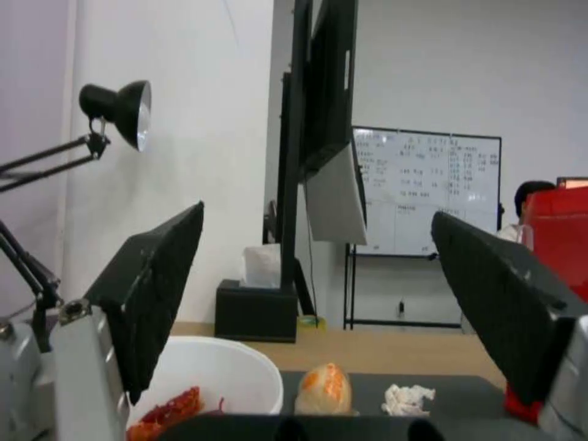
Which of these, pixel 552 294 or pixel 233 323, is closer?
pixel 552 294

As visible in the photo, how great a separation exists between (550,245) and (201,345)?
0.466m

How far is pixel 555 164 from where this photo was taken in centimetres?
313.4

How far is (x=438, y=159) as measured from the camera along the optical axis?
10.097 feet

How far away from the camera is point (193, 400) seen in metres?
0.376

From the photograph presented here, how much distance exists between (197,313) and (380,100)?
2770 millimetres

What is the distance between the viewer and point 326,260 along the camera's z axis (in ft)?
10.315

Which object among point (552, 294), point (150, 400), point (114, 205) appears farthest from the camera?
point (114, 205)

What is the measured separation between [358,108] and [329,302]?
1.538 metres

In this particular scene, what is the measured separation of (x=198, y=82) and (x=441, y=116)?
9.615ft

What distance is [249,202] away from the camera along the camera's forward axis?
84.1 cm

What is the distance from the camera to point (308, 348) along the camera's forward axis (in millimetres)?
696

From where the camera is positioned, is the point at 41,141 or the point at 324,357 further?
the point at 41,141

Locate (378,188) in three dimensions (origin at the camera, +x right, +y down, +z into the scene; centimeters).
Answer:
(87.2, -26.3, 306.7)

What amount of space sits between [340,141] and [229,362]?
0.574m

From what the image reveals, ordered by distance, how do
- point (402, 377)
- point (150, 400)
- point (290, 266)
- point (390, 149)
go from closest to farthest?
point (150, 400) < point (402, 377) < point (290, 266) < point (390, 149)

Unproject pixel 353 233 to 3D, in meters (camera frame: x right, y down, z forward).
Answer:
(0.400, 0.056, 1.997)

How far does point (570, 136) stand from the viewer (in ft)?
10.299

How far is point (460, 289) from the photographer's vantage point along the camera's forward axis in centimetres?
10.2

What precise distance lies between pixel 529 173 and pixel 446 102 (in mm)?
1049

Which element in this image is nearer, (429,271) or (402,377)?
(402,377)

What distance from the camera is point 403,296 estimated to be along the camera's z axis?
10.722ft

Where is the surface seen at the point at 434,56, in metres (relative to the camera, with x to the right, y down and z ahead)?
(1.473, -1.302, 3.088)
